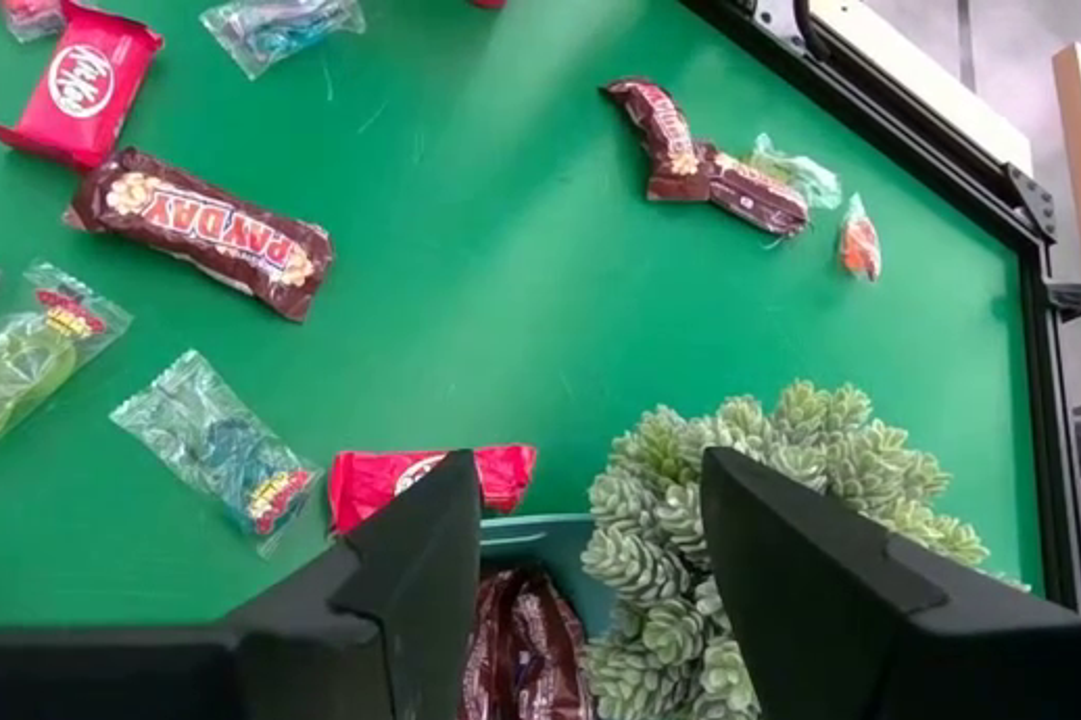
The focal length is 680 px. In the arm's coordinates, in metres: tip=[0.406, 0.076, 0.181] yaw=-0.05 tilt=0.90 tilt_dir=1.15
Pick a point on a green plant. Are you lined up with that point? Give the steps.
Green plant: at (670, 681)
Where the gripper would land if lowered vertically: (352, 610)
Offset right in the image ~ 0.083 m
Offset up in the image ~ -0.025 m
Image right, in the arm's axes = (cos(yaw), sin(yaw)) = (cos(-0.05), sin(-0.05)) = (0.999, -0.050)
Image up, in the arm's axes = (-sin(yaw), cos(yaw)) = (0.050, 0.999)
Move = offset right * image right + offset up * image up = 0.083 * (0.999, -0.050) + (-0.025) * (0.050, 0.999) = (0.082, -0.029) m
Target = tip + move = (0.406, 0.076) + (0.082, -0.029) = (0.488, 0.047) m
Distance to move = sqrt(0.082**2 + (-0.029)**2) = 0.087 m
Lined up (within 0.02 m)? 0.087 >= 0.02, so no
